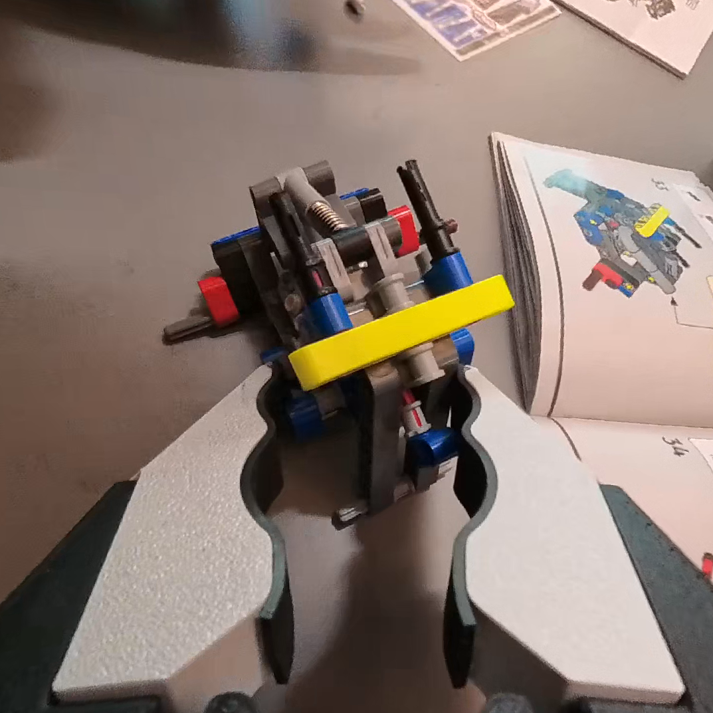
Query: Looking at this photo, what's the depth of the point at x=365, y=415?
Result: ~0.130 m
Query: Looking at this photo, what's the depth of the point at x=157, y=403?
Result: ~0.161 m
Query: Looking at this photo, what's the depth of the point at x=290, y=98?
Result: ~0.237 m
